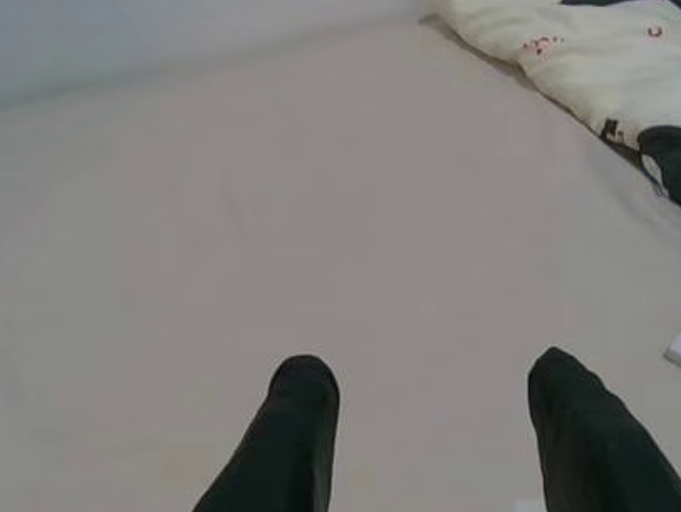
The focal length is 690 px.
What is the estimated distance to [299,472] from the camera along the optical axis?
7.4 cm

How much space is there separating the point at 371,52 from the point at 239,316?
45.9cm

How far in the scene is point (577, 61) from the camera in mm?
714

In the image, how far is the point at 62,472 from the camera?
45.7cm

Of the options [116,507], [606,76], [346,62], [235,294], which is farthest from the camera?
[346,62]

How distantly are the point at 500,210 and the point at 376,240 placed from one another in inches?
4.56

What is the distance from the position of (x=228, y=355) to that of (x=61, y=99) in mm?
509

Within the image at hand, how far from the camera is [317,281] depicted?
1.856 feet

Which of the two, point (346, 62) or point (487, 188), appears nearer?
point (487, 188)

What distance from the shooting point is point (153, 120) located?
0.809m

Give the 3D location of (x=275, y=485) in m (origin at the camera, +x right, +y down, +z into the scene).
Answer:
(-0.007, 0.024, 0.071)

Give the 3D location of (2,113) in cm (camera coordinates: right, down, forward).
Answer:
(-41.0, -17.3, 85.9)

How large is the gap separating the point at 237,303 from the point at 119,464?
0.155 m

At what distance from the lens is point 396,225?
23.92 inches

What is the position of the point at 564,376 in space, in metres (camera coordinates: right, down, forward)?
(0.032, 0.017, 0.095)

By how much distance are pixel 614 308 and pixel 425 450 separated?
0.617ft

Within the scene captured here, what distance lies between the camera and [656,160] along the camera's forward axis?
0.590 meters

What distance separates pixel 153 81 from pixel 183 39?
0.220 ft

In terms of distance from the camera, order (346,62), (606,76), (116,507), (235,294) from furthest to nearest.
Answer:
(346,62) > (606,76) > (235,294) > (116,507)

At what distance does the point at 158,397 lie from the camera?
1.621ft

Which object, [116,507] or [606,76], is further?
[606,76]

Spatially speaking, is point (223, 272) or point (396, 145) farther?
point (396, 145)

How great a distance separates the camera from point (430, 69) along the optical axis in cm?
82.1
